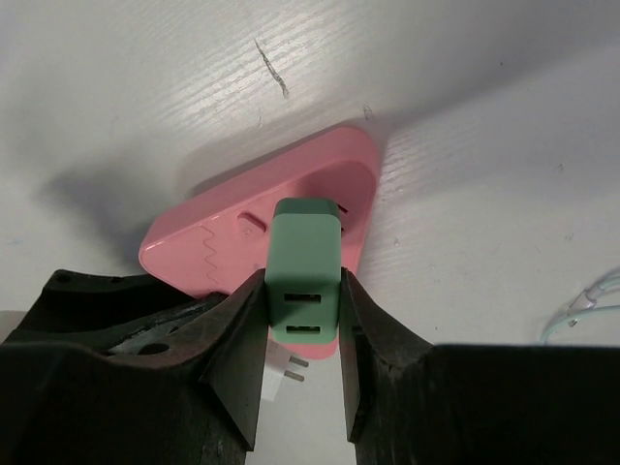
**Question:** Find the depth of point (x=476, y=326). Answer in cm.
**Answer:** Point (x=476, y=326) sits about 24.2 cm away.

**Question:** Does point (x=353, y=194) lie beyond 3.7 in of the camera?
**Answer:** Yes.

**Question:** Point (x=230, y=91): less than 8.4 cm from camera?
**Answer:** No.

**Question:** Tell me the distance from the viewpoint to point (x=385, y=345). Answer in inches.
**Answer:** The camera is 3.1 in from point (x=385, y=345).

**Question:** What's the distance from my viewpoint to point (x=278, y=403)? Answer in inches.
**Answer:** I'd say 3.2 in.

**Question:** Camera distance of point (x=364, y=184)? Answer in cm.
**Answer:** Point (x=364, y=184) sits about 16.7 cm away.

